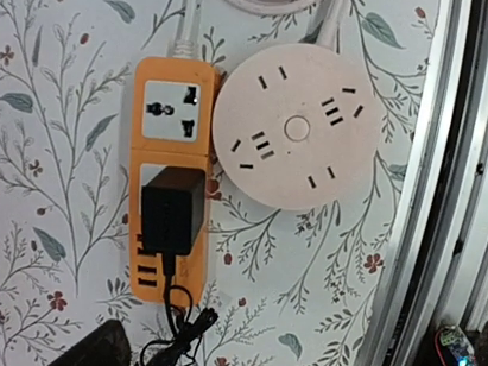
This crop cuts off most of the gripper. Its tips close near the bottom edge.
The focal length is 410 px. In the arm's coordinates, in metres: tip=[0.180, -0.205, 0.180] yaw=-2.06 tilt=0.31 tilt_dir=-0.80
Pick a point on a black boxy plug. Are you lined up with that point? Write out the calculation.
Black boxy plug: at (175, 195)
Where the gripper would land: (278, 195)
Error right in the picture ~ -0.051 m
Error up in the picture ~ 0.013 m
Picture right, in the arm's axes = (cos(yaw), sin(yaw)) = (cos(-2.06), sin(-2.06)) = (-0.470, -0.883)
Picture up, in the arm's axes = (-sin(yaw), cos(yaw)) = (0.883, -0.470)
Move = error right * picture right + error up * picture up = -0.051 * (-0.470, -0.883) + 0.013 * (0.883, -0.470) = (0.035, 0.039) m
Goal = tip + move = (0.180, -0.205) + (0.035, 0.039) = (0.215, -0.166) m
Distance to move = sqrt(0.035**2 + 0.039**2) = 0.052 m
Lined up (within 0.02 m)? 0.052 >= 0.02, so no
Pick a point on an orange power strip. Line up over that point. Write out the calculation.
Orange power strip: at (171, 126)
Where the gripper would land: (278, 195)
Error right in the picture ~ -0.062 m
Error up in the picture ~ 0.043 m
Picture right, in the arm's axes = (cos(yaw), sin(yaw)) = (cos(-2.06), sin(-2.06)) = (-0.470, -0.883)
Picture up, in the arm's axes = (-sin(yaw), cos(yaw)) = (0.883, -0.470)
Move = error right * picture right + error up * picture up = -0.062 * (-0.470, -0.883) + 0.043 * (0.883, -0.470) = (0.067, 0.035) m
Goal = tip + move = (0.180, -0.205) + (0.067, 0.035) = (0.247, -0.170) m
Distance to move = sqrt(0.067**2 + 0.035**2) = 0.076 m
Already lined up (within 0.02 m)? 0.076 >= 0.02, so no
